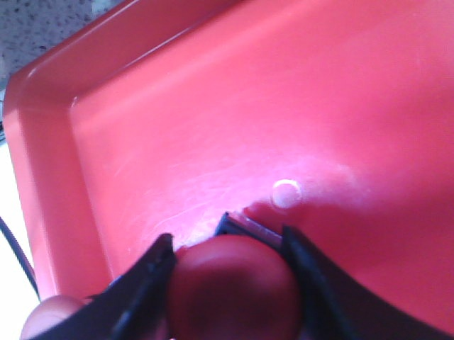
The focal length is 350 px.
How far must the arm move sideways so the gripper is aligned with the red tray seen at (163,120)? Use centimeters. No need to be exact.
Left: 4 centimeters

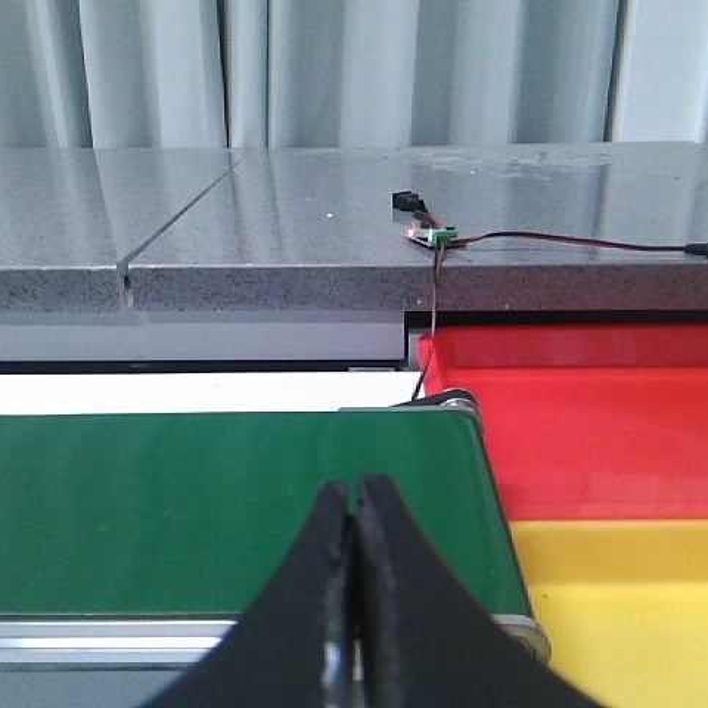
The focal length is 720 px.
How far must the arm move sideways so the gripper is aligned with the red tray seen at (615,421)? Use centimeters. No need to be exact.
Right: 19 centimeters

